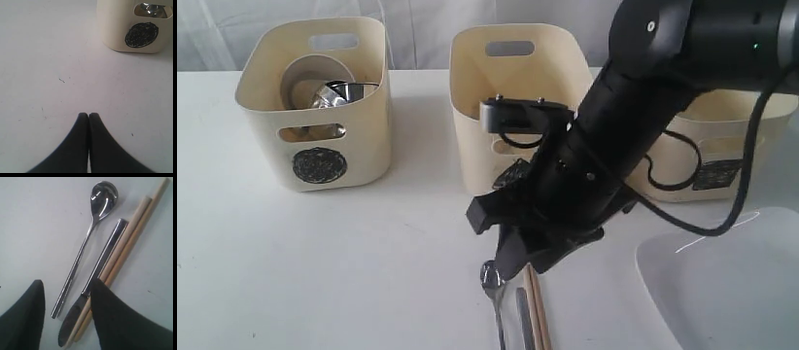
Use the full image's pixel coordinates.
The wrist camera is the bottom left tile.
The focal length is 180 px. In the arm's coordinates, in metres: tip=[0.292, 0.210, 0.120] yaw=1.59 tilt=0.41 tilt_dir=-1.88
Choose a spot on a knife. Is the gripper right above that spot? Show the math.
Knife: pixel (103, 260)
Where the gripper would land: (97, 261)
Error right in the image ~ 0.007 m
Error up in the image ~ 0.003 m
Image right, in the arm's axes = (cos(yaw), sin(yaw)) = (cos(1.59), sin(1.59)) = (-0.019, 1.000)
Image up, in the arm's axes = (-sin(yaw), cos(yaw)) = (-1.000, -0.019)
Move = error right * image right + error up * image up = 0.007 * (-0.019, 1.000) + 0.003 * (-1.000, -0.019) = (-0.003, 0.007) m
Goal = tip + move = (0.292, 0.210) + (-0.003, 0.007) = (0.289, 0.217) m
Distance to move = sqrt((-0.003)**2 + 0.007**2) = 0.008 m
Lined up (within 0.02 m)? 0.008 < 0.02, so yes
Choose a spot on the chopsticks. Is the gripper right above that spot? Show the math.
Chopsticks: pixel (131, 238)
Where the gripper would land: (97, 261)
Error right in the image ~ 0.039 m
Error up in the image ~ 0.032 m
Image right, in the arm's axes = (cos(yaw), sin(yaw)) = (cos(1.59), sin(1.59)) = (-0.019, 1.000)
Image up, in the arm's axes = (-sin(yaw), cos(yaw)) = (-1.000, -0.019)
Move = error right * image right + error up * image up = 0.039 * (-0.019, 1.000) + 0.032 * (-1.000, -0.019) = (-0.033, 0.038) m
Goal = tip + move = (0.292, 0.210) + (-0.033, 0.038) = (0.259, 0.248) m
Distance to move = sqrt((-0.033)**2 + 0.038**2) = 0.050 m
Lined up (within 0.02 m)? 0.050 >= 0.02, so no
